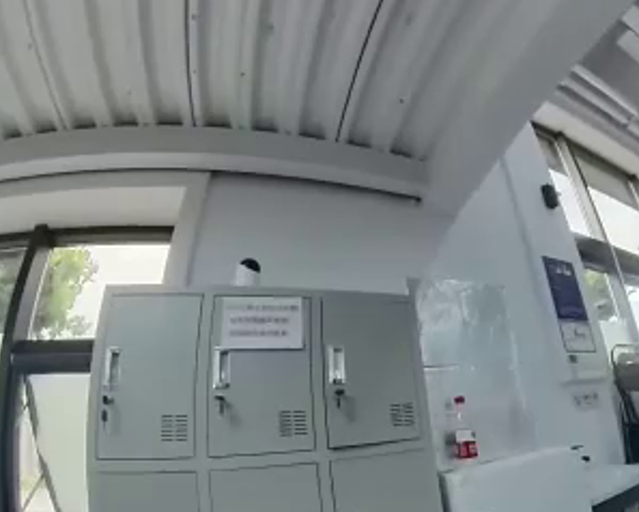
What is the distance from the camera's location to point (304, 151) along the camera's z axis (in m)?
1.83

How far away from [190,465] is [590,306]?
2.32 meters

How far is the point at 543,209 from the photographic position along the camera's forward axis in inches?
83.08

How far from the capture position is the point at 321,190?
6.105 feet

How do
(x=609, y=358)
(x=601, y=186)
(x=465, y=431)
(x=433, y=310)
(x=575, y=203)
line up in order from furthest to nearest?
1. (x=601, y=186)
2. (x=575, y=203)
3. (x=609, y=358)
4. (x=433, y=310)
5. (x=465, y=431)

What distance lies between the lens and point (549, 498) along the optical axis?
610 millimetres

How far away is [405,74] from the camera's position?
1.56m

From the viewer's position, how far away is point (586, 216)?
2704 millimetres

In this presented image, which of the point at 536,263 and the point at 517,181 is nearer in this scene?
the point at 536,263

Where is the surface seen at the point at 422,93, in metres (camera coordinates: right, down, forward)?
(0.457, -0.854, 1.642)

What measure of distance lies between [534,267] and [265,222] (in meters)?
1.58

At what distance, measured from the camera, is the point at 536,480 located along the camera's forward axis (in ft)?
2.11

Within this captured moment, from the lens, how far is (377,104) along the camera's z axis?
172.0 cm

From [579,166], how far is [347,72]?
332.3 centimetres

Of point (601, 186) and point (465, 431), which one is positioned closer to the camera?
point (465, 431)

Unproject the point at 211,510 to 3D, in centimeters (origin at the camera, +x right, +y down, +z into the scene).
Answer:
(-31.0, 56.0, 66.6)

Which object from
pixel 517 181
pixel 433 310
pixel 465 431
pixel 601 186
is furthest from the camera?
pixel 601 186

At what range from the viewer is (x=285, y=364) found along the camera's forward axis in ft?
2.88

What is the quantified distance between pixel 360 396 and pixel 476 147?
1.34m

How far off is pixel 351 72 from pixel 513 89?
2.400 ft

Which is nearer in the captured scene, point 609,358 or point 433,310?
point 433,310

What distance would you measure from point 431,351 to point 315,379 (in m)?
0.41

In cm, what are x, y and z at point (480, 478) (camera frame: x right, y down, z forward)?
(39.2, 59.0, 65.4)
